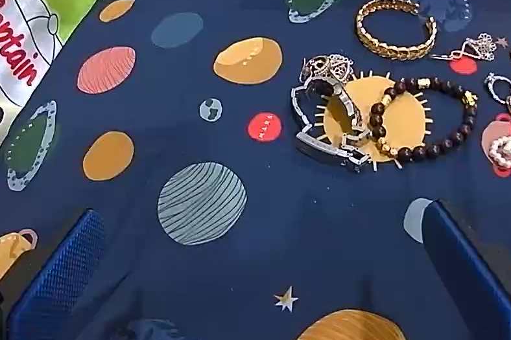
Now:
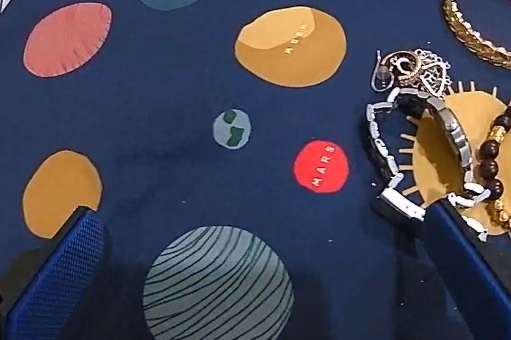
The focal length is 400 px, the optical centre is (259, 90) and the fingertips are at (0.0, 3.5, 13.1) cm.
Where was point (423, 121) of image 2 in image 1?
[332, 97]
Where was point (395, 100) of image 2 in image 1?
[309, 84]
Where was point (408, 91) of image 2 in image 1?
[317, 78]
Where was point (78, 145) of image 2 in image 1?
[120, 127]
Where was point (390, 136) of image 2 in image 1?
[308, 106]
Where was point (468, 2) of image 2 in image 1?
[375, 19]
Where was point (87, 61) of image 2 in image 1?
[122, 82]
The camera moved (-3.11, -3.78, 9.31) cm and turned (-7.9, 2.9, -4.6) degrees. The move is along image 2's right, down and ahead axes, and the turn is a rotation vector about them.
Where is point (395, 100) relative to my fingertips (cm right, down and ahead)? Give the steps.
Match in image 1: (309, 84)
Lens distortion: small
Without the rotation = (309, 84) rotated by (7.9, -2.9, 4.6) degrees = (292, 32)
Parallax in x = 292 - 395 = -103 px
Pixels from centre = 292 - 259 = 33 px
Depth = (focal length * move right - pixels from centre * move ahead) / parallax = (400 * (-3.11) - 33 * 9.31) / (-103) = (-1244 - 307.23) / (-103) = -1551.23 / (-103) = 15.1 cm
Right of the camera ≈ 5.3 cm
Down from the camera ≈ 0.4 cm
From the fingertips = (right, down, depth) - fingertips = (5.3, 0.4, 15.1) - (0.0, 3.5, 13.1) = (5.3, -3.1, 2.0) cm
Between the fingers? no
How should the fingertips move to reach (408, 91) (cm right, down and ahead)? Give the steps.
Match in image 1: (317, 78)
Lens distortion: small
Without the rotation = (317, 78) rotated by (7.9, -2.9, 4.6) degrees = (300, 26)
Parallax in x = 300 - 408 = -108 px
Pixels from centre = 300 - 259 = 41 px
Depth = (focal length * move right - pixels from centre * move ahead) / parallax = (400 * (-3.11) - 41 * 9.31) / (-108) = (-1244 - 381.71) / (-108) = -1625.71 / (-108) = 15.1 cm
Right of the camera ≈ 5.9 cm
Down from the camera ≈ 0.1 cm
From the fingertips = (right, down, depth) - fingertips = (5.9, 0.1, 15.1) - (0.0, 3.5, 13.1) = (5.9, -3.4, 2.0) cm
Between the fingers? no
